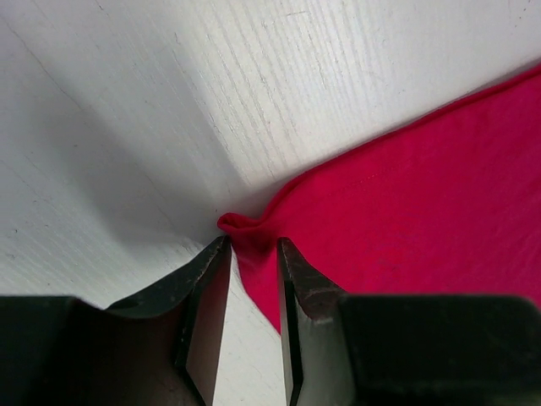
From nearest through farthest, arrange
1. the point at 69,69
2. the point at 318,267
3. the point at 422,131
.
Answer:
the point at 69,69 < the point at 422,131 < the point at 318,267

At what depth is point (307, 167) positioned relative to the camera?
0.14m

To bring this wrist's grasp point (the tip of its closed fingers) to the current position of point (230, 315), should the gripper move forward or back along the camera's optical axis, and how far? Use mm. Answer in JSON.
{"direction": "forward", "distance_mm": 31}

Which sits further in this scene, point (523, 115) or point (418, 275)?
point (418, 275)

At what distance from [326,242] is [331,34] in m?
0.10

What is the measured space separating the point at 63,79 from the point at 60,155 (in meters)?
0.03

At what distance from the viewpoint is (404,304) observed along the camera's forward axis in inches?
1.34

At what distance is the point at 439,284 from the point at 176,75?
0.22 meters

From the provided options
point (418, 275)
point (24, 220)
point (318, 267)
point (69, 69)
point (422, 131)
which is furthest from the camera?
point (418, 275)

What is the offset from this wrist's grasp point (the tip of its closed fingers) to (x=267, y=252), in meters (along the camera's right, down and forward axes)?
(0.007, 0.005, 0.010)

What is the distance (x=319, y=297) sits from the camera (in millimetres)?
80

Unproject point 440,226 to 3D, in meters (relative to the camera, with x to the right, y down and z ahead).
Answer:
(0.105, 0.012, 0.195)

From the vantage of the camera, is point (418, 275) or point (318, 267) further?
point (418, 275)

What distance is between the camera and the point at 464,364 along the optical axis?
30 mm

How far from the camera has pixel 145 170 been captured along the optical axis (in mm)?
122

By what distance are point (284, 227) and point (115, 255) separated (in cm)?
7.4

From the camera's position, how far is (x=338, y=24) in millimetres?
114

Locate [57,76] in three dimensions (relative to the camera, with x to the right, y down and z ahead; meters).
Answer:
(-0.061, -0.039, 0.098)

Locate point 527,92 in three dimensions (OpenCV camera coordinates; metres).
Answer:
(0.125, -0.054, 0.157)

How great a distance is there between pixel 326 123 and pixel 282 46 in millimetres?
36

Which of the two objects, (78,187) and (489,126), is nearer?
(78,187)

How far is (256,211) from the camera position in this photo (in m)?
0.15

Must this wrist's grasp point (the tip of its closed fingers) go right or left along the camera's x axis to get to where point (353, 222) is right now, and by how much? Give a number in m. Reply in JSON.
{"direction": "right", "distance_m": 0.051}

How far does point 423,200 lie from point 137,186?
0.14 metres

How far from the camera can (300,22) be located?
11.0 cm

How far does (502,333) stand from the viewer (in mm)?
32

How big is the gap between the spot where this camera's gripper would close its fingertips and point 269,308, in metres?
0.06
